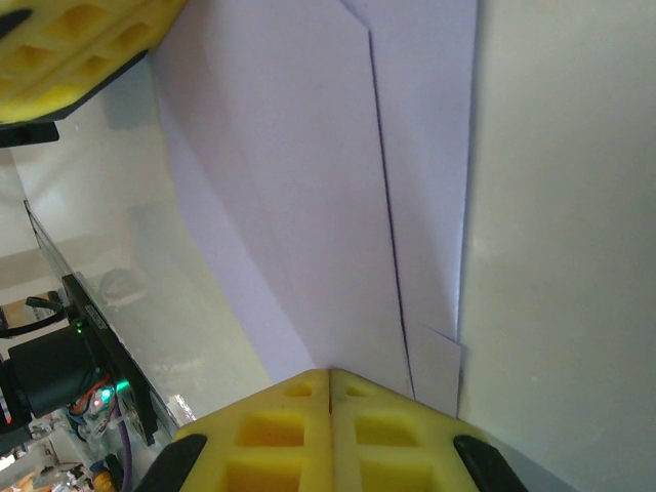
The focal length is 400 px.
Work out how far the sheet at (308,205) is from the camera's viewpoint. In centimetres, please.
About 8.2 centimeters.
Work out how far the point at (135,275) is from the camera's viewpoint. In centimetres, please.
About 21.0 centimeters.
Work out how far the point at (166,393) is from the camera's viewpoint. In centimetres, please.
About 24.6 centimeters.
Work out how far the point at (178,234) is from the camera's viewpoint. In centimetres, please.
About 14.3 centimeters.
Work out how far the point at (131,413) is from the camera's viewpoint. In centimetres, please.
About 32.1 centimeters.
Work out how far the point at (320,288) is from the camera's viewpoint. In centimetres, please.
About 8.8 centimeters.
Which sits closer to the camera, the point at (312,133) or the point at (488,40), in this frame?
The point at (488,40).
